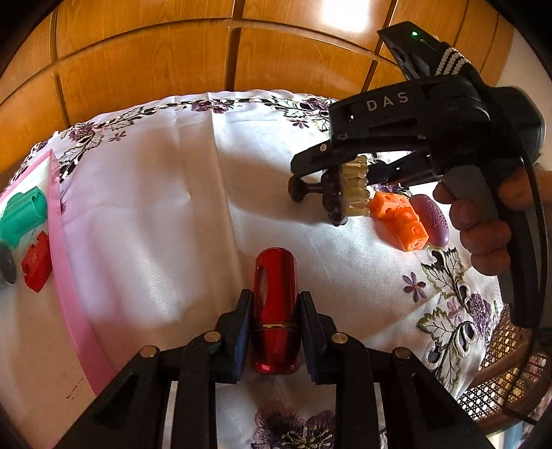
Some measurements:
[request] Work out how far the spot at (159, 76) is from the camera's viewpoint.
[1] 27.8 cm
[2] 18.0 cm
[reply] [1] 27.8 cm
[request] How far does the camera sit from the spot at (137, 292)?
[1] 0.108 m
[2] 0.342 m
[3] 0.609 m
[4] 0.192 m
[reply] [1] 0.108 m
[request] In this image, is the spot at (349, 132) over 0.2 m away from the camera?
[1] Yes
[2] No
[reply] [2] No
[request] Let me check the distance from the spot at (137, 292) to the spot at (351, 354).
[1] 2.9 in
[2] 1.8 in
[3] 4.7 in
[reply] [3] 4.7 in
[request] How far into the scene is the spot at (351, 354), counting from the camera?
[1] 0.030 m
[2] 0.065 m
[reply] [2] 0.065 m
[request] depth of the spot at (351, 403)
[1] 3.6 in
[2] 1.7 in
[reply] [2] 1.7 in
